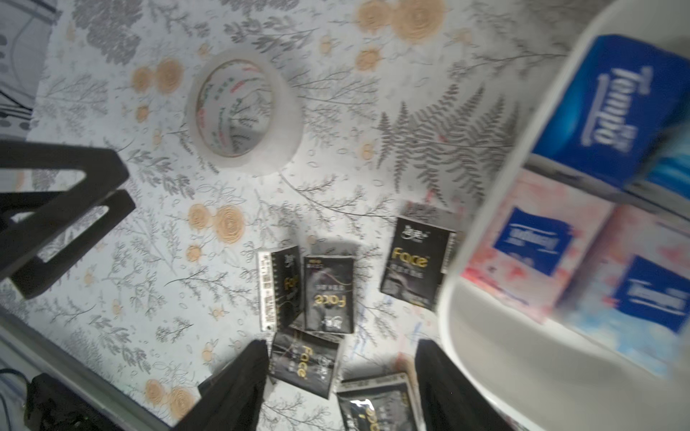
Operator: to bring the black packet at pixel <329, 307> to the soft pink rectangular tissue packet at pixel <530, 291>, closer to camera or farther from camera?
Robot: closer
Operator: Can you say whether moving the gripper left would take it away from the soft pink rectangular tissue packet at pixel <530, 291>?
Robot: yes
Operator: Going by the image alone, is the soft pink rectangular tissue packet at pixel <530, 291> on the right or the left of the black packet at pixel <329, 307>?
Robot: right
